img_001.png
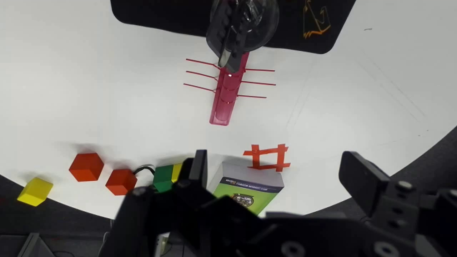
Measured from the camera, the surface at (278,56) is 44.2 centimeters away.
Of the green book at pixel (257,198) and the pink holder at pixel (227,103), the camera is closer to the pink holder.
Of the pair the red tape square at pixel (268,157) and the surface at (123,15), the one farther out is the red tape square at pixel (268,157).
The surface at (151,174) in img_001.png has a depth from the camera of 66.3 centimeters.
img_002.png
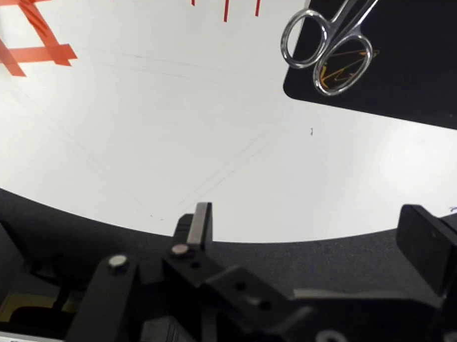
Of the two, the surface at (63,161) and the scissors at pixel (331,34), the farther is the surface at (63,161).
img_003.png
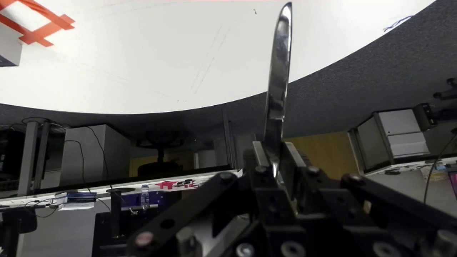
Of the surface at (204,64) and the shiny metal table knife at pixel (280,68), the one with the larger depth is the surface at (204,64).
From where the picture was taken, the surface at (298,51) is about 53.1 centimeters away.
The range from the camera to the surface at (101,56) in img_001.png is 42.9 centimeters.
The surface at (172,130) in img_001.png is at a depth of 55.6 centimeters.
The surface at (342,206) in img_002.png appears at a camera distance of 55.8 centimeters.
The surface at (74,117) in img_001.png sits 52.0 centimeters from the camera.
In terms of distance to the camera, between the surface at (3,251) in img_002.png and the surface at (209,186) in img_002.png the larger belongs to the surface at (3,251) in img_002.png.
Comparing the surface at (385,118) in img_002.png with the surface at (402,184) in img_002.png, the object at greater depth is the surface at (402,184) in img_002.png.
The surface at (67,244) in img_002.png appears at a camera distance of 245.9 centimeters.
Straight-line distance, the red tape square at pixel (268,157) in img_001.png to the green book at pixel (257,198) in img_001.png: 12.9 centimeters.
